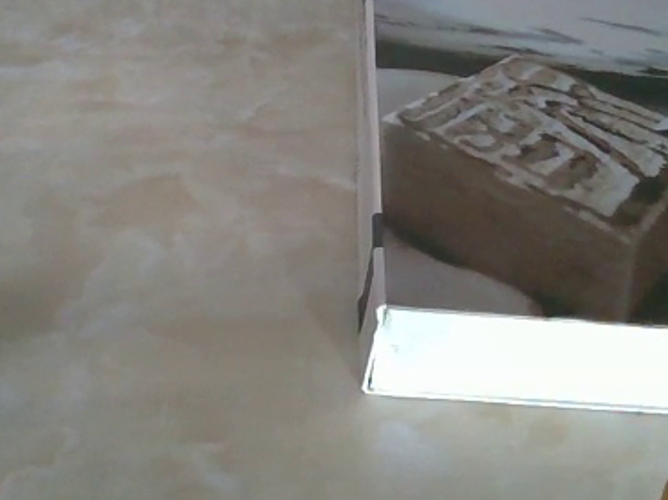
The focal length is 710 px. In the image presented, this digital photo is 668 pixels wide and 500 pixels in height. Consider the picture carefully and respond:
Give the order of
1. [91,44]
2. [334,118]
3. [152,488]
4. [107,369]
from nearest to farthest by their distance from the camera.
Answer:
1. [152,488]
2. [107,369]
3. [334,118]
4. [91,44]

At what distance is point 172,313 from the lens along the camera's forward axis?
8.46 inches

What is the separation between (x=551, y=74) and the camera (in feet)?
0.833

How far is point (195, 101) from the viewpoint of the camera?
29.1 cm

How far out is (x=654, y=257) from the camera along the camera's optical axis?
0.194 metres

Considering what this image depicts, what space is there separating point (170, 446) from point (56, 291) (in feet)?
0.216

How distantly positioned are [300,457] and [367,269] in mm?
54

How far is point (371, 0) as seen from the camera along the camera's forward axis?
0.282 m

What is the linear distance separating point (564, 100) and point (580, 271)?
0.081 meters

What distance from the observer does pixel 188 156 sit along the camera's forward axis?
0.874 ft

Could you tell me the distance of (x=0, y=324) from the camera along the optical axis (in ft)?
0.675

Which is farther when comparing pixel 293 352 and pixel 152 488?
pixel 293 352

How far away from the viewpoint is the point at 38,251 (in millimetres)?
227

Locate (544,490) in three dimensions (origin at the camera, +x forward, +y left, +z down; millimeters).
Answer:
(187, -55, 63)

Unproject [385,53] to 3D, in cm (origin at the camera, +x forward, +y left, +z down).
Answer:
(25.6, -1.8, -7.1)

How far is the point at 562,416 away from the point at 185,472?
10.5cm

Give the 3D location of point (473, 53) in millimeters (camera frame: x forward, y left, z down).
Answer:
(260, -51, -72)

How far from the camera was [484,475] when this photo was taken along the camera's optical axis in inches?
7.41

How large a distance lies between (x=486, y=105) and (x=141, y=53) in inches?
6.32

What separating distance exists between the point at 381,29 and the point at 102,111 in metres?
0.115

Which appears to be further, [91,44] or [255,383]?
[91,44]

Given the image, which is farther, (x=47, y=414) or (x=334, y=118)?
(x=334, y=118)

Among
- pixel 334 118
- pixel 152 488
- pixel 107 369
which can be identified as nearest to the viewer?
pixel 152 488
